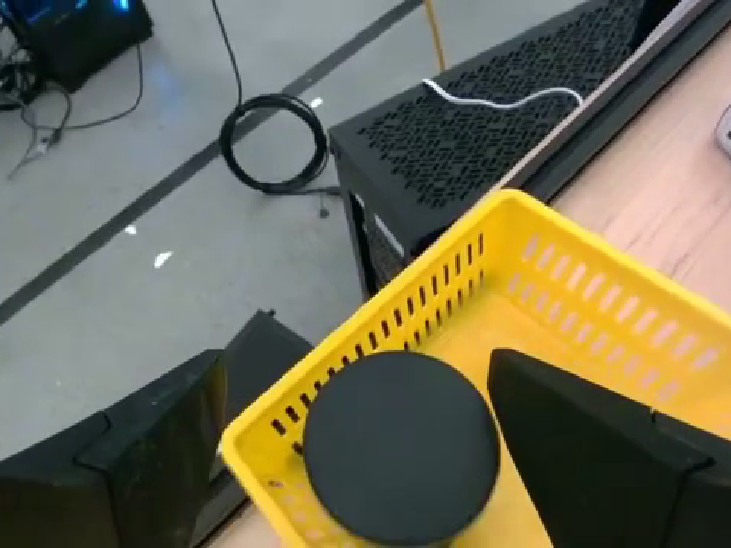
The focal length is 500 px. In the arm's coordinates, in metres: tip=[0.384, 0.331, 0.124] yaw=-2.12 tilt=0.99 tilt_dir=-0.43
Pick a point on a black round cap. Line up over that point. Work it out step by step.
Black round cap: at (405, 442)
Going straight down, the gripper lands at: (362, 391)
Offset right in the image ≈ 0.010 m
Offset up in the image ≈ -0.013 m
Image right, in the arm's axes = (cos(yaw), sin(yaw)) = (cos(-2.12), sin(-2.12)) = (-0.522, -0.853)
Image up, in the arm's axes = (-sin(yaw), cos(yaw)) = (0.853, -0.522)
Move = offset right × image right + offset up × image up = 0.010 × (-0.522, -0.853) + (-0.013) × (0.853, -0.522) = (-0.016, -0.002) m
Target = tip + move = (0.384, 0.331) + (-0.016, -0.002) = (0.368, 0.329) m
Length of the move = √((-0.016)² + (-0.002)²) = 0.016 m
Lined up before moving (within 0.02 m)? 0.016 < 0.02, so yes
